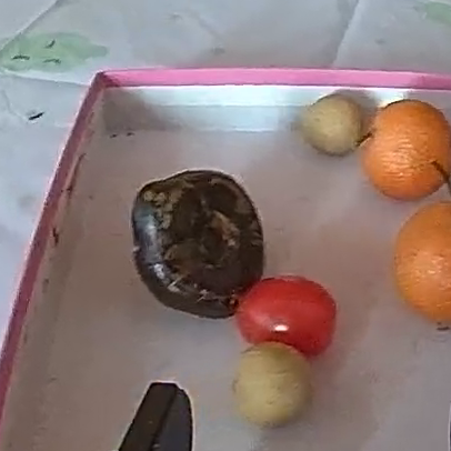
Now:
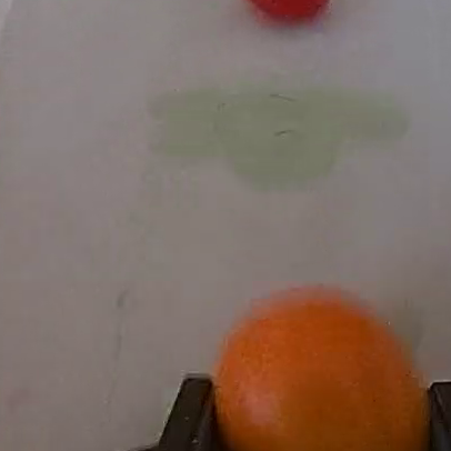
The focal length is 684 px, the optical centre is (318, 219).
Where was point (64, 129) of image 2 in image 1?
out of view
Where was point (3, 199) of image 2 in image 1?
out of view
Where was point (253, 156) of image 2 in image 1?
out of view
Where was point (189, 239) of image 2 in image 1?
out of view
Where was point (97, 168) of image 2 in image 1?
out of view
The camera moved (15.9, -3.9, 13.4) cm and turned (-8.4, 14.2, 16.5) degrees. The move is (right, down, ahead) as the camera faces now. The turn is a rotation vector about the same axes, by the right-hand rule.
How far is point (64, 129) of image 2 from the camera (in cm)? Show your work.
Match in image 1: out of view, so can't triangulate
Depth ~ 17.2 cm
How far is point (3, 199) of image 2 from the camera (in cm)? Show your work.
Match in image 1: out of view, so can't triangulate
Depth ~ 15.5 cm
